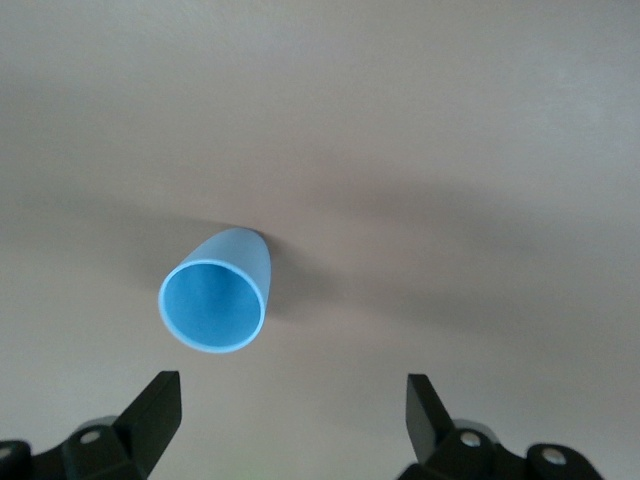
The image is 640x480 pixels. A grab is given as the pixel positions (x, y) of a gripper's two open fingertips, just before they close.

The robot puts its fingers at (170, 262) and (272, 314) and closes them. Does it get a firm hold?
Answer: Yes

